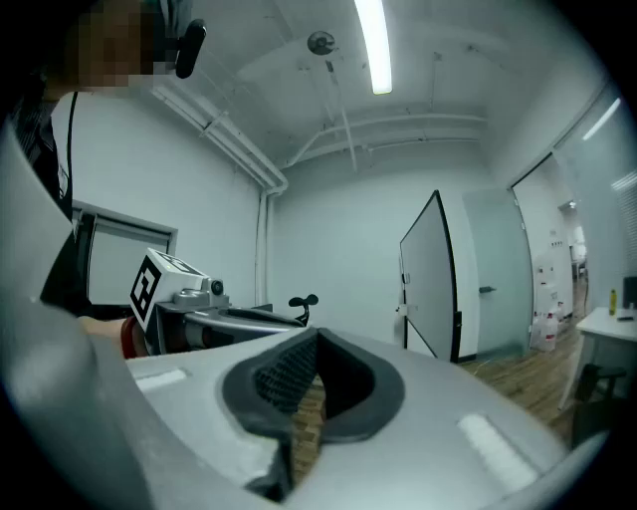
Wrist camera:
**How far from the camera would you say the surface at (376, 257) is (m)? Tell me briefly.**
Estimated at 1.95 m.

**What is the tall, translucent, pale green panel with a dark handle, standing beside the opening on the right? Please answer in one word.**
Door

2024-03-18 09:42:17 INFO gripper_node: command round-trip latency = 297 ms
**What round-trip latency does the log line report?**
The reported round-trip latency is 297 ms.

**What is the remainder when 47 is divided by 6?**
The remainder is 5.

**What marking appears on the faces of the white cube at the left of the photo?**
Black, square-based fiducial patterns

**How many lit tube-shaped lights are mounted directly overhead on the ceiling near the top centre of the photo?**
There is one lit light there.

